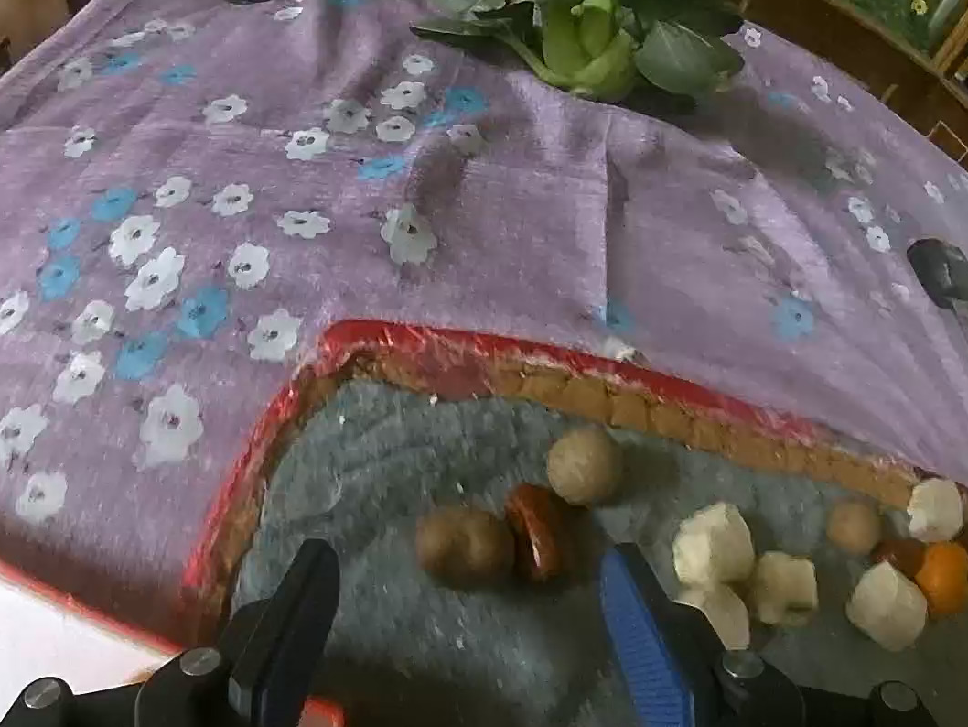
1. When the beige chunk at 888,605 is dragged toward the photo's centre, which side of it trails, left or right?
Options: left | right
right
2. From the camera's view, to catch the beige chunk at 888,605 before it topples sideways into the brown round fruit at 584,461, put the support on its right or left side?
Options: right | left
left
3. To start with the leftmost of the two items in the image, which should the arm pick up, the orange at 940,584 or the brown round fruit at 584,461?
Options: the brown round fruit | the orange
the brown round fruit
